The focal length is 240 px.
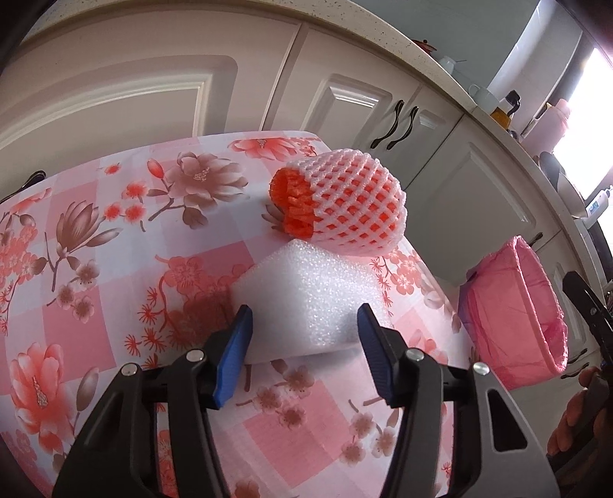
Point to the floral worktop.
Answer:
(77, 268)

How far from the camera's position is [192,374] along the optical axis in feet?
0.215

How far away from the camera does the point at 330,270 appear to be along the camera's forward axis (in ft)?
0.415

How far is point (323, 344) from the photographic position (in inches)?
4.28

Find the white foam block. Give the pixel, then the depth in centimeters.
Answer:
(307, 303), 11.1 centimeters

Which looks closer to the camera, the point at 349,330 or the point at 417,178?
the point at 349,330

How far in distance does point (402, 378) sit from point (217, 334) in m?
0.075

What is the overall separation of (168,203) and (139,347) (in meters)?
0.112

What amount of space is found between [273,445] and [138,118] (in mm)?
307

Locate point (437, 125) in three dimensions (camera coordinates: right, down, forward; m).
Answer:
(0.361, -0.345, 0.502)

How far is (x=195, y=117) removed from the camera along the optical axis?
21.9 centimetres

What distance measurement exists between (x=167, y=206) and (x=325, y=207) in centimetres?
12.4

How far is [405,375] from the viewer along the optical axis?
70mm

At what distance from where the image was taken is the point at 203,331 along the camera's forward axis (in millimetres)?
126

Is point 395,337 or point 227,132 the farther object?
point 227,132

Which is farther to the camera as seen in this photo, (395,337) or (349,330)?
(349,330)

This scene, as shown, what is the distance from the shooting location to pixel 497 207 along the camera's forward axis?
50.8 centimetres

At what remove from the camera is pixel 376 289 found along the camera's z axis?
155mm

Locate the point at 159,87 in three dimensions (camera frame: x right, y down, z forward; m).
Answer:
(-0.148, -0.167, 0.162)
